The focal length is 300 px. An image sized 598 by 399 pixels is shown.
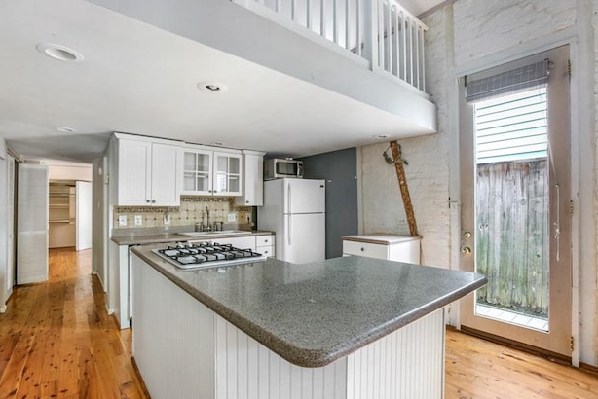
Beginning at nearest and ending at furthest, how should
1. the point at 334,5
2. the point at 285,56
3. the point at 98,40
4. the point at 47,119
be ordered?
the point at 98,40 → the point at 285,56 → the point at 334,5 → the point at 47,119

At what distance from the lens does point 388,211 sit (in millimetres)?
3647

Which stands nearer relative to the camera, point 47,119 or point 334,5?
point 334,5

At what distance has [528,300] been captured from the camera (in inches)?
101

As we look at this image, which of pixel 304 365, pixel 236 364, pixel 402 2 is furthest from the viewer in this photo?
pixel 402 2

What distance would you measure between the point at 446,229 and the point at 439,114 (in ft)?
3.91

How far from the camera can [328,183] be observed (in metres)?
4.53

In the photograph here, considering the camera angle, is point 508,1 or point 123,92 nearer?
point 123,92

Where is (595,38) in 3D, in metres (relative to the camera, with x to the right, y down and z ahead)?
(2.21, -1.20, 2.23)

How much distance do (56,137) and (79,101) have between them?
170 centimetres

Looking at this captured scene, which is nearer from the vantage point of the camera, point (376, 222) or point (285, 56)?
point (285, 56)

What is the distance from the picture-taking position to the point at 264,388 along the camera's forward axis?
100 centimetres

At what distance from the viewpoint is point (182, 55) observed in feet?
5.06

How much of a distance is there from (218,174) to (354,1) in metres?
2.65

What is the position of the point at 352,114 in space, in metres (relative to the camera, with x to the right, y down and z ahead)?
(0.45, -0.72, 2.53)

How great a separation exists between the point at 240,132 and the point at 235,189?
1.31m

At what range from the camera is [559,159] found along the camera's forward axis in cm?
238

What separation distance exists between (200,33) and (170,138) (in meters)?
2.41

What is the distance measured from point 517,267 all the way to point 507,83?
5.32ft

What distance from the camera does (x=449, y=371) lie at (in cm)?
226

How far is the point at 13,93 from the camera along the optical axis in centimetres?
203

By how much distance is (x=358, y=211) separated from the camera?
13.2 ft

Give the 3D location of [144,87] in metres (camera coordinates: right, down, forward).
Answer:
(-0.99, -0.72, 1.94)
